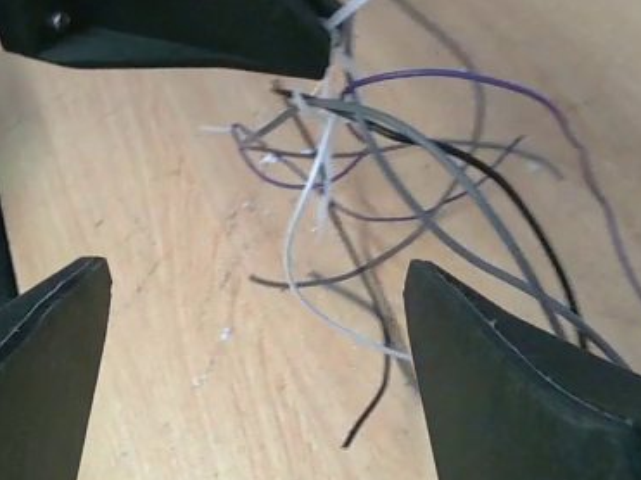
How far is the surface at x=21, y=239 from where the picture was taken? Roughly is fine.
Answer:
about 45 cm
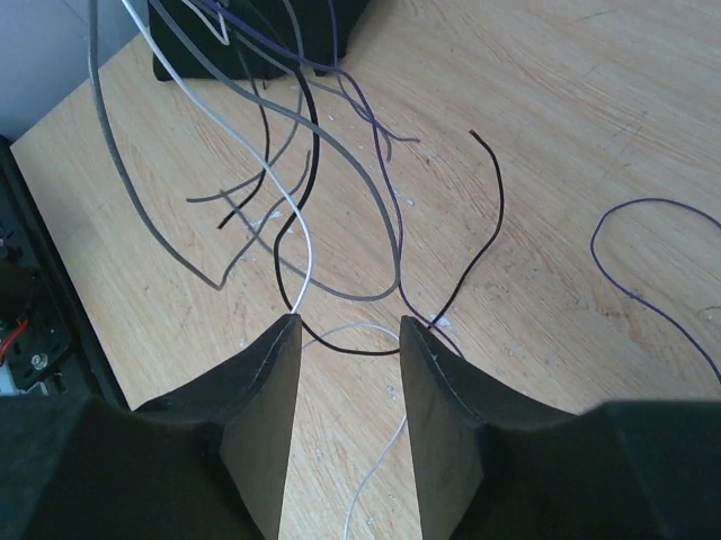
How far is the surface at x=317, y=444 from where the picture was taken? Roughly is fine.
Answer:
about 32 cm
